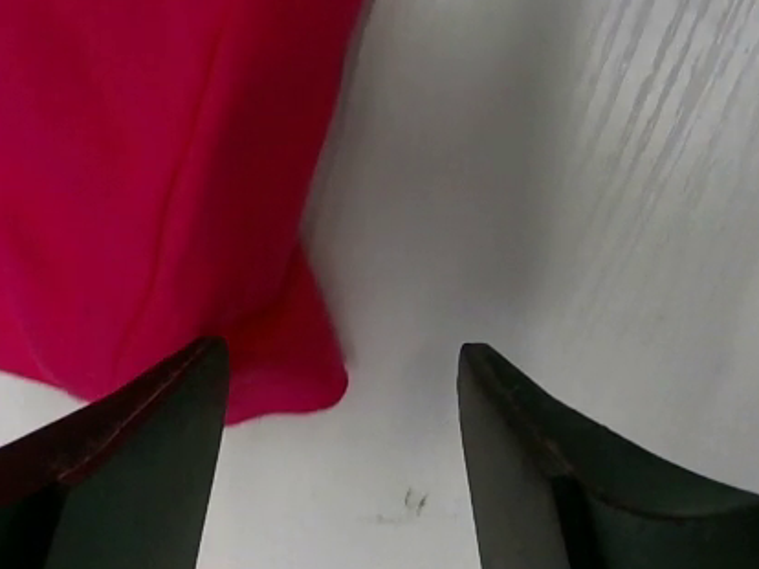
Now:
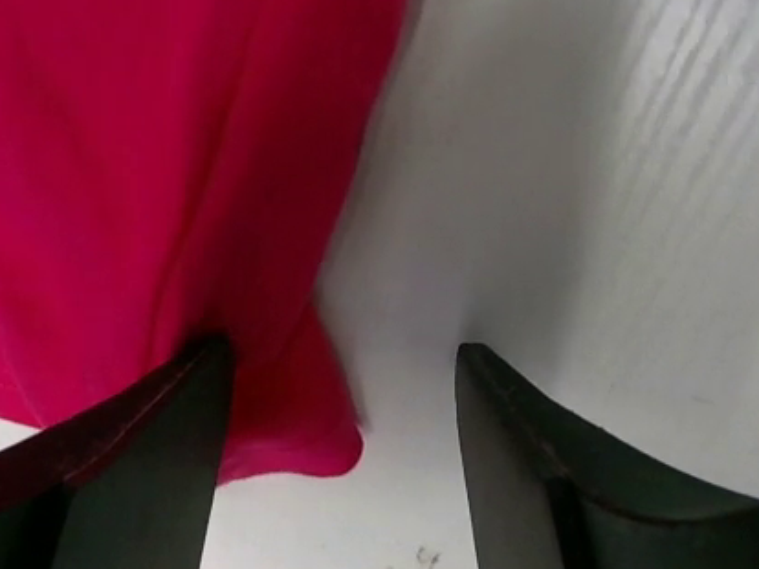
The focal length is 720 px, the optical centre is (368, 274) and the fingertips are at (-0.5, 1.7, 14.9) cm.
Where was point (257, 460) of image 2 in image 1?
[248, 404]
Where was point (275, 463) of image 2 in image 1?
[265, 405]
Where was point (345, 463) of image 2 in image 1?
[332, 399]
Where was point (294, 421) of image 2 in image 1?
[282, 362]
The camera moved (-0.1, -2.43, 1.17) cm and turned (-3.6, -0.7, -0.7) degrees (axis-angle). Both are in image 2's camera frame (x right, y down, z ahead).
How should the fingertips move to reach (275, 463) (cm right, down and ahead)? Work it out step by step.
In image 1: (265, 405)
Lens distortion: small
With the camera's turn undone = (265, 405) rotated by (3.6, 0.7, 0.7) degrees = (274, 357)
Parallax in y = 357 - 463 = -106 px
Pixels from centre = 357 - 274 = 83 px
Depth = (focal length * move down - pixels from centre * move ahead) / parallax = (720 * (-2.43) - 83 * 1.17) / (-106) = (-1749.6 - 97.11) / (-106) = -1846.71 / (-106) = 17.4 cm
Right of the camera = (x - centre x) * depth / focal length = (275 - 368) * 17.4 / 720 = -2.2 cm
Down from the camera = (y - centre y) * depth / focal length = (463 - 274) * 17.4 / 720 = 4.6 cm
Offset = (right, down, depth) - fingertips = (-2.2, 4.6, 17.4) - (-0.5, 1.7, 14.9) = (-1.7, 2.9, 2.5) cm
Between the fingers? no
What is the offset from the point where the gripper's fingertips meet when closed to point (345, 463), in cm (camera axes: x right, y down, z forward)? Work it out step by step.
In image 1: (332, 399)
Lens distortion: small
With the camera's turn undone = (332, 399) rotated by (3.6, 0.7, 0.7) degrees = (340, 352)
Parallax in y = 352 - 463 = -111 px
Pixels from centre = 352 - 274 = 78 px
Depth = (focal length * move down - pixels from centre * move ahead) / parallax = (720 * (-2.43) - 78 * 1.17) / (-111) = (-1749.6 - 91.26) / (-111) = -1840.86 / (-111) = 16.6 cm
Right of the camera = (x - centre x) * depth / focal length = (345 - 368) * 16.6 / 720 = -0.5 cm
Down from the camera = (y - centre y) * depth / focal length = (463 - 274) * 16.6 / 720 = 4.4 cm
Offset = (right, down, depth) - fingertips = (-0.5, 4.4, 16.6) - (-0.5, 1.7, 14.9) = (0.0, 2.7, 1.7) cm
Between the fingers? no
